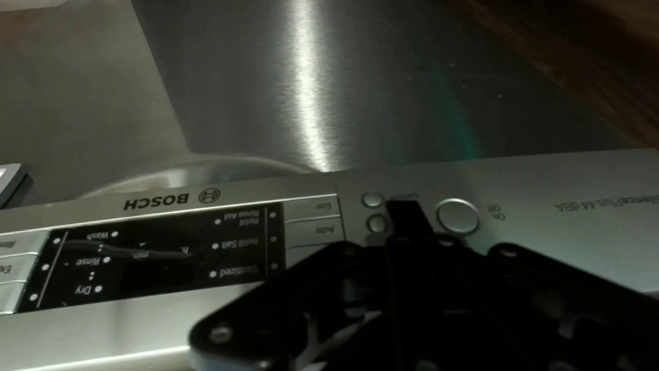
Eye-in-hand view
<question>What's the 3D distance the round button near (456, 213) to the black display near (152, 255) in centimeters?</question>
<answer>15.3 centimeters</answer>
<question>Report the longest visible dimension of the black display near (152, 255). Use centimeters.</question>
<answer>11.8 centimeters</answer>
